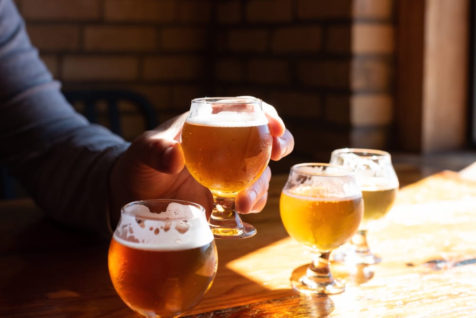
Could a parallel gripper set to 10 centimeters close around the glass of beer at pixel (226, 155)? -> yes
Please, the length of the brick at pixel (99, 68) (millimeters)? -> approx. 167 millimeters
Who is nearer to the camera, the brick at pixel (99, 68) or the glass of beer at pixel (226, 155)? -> the glass of beer
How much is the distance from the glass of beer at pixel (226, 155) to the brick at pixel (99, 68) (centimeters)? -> approx. 124.9 centimeters
